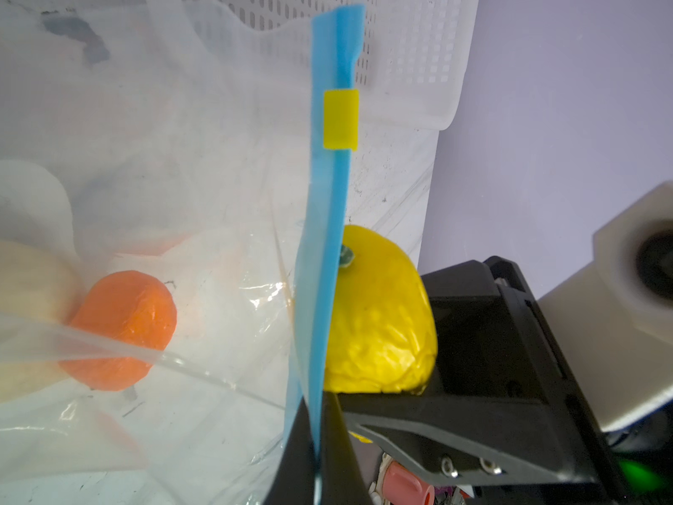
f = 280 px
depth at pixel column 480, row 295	13.2 centimetres.
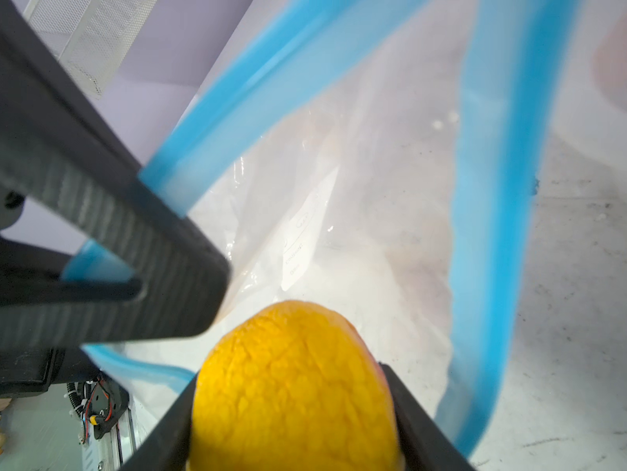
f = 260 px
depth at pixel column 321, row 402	6.3 centimetres.
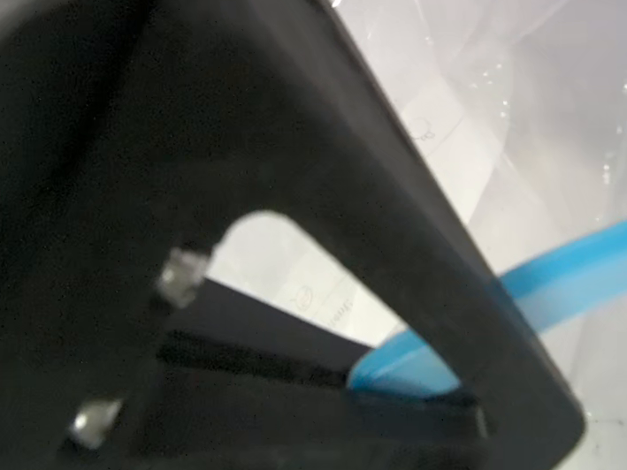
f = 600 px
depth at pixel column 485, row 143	21.8 centimetres.
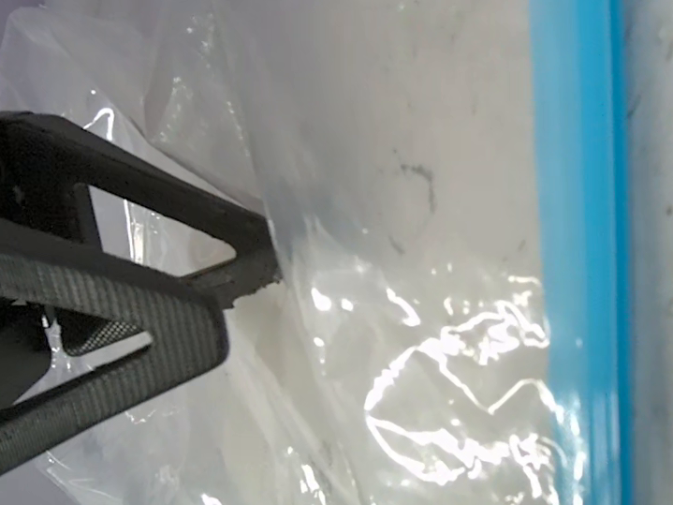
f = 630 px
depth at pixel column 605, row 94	8.6 centimetres.
